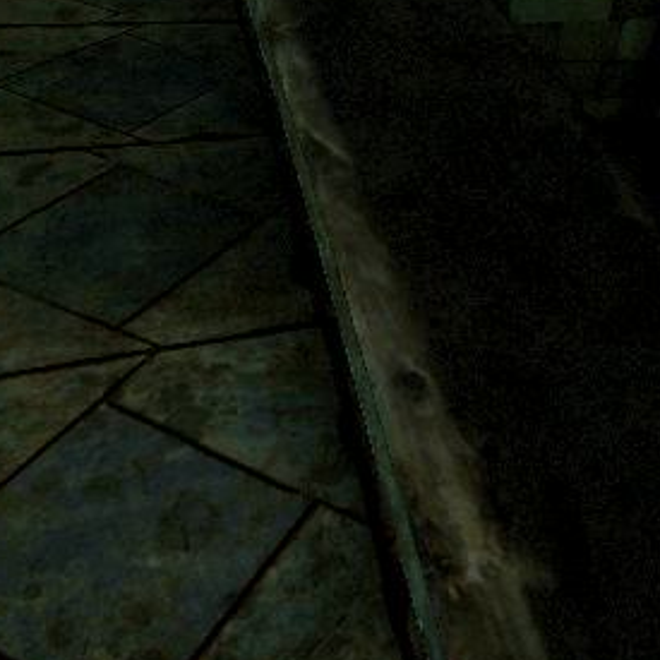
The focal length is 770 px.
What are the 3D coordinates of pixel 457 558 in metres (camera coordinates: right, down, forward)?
(0.20, 0.32, 1.23)

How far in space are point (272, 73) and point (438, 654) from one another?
5.16ft

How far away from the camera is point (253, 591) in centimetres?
152

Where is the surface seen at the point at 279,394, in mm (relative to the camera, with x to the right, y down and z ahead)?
(-93, 119, 1757)

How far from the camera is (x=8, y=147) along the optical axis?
2269 millimetres

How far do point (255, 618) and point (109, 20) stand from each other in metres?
2.18

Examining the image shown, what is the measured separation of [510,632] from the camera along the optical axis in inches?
46.1

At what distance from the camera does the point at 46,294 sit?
1917mm

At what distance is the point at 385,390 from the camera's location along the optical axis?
1.41 metres

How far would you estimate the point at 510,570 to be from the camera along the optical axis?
1.22m

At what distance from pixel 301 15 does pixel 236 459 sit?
130 cm

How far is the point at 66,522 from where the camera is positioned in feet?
5.23

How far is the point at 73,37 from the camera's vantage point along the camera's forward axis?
2.71 m

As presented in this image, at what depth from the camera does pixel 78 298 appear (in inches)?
75.2

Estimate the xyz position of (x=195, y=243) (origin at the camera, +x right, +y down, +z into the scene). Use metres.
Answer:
(-0.33, -0.24, 2.04)

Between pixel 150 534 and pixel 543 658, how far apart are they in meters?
0.75
